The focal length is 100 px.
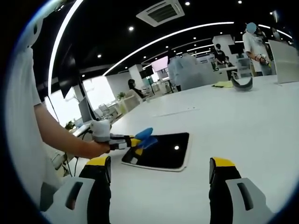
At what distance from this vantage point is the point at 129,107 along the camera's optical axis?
391.1cm

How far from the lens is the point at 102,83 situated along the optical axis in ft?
15.50

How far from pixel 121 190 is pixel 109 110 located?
4216 millimetres

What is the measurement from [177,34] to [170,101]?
4.51 metres

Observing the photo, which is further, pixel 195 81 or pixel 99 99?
pixel 99 99

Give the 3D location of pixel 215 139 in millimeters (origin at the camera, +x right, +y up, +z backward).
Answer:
(179, -75, -253)

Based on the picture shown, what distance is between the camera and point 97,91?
4.45m

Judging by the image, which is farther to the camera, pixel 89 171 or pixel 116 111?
pixel 116 111

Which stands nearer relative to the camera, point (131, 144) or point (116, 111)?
point (131, 144)

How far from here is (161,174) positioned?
0.22 metres

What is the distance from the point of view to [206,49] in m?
4.68

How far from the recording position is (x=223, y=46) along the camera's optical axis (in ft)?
11.16

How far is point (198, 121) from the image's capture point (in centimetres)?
39.0

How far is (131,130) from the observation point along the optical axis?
0.56 metres

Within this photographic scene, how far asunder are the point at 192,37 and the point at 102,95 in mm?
5824

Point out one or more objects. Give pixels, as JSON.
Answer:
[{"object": "bare forearm", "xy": [65, 135]}]

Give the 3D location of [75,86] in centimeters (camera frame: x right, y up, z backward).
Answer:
(-385.5, 134.7, -333.8)

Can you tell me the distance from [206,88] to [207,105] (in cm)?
44.1
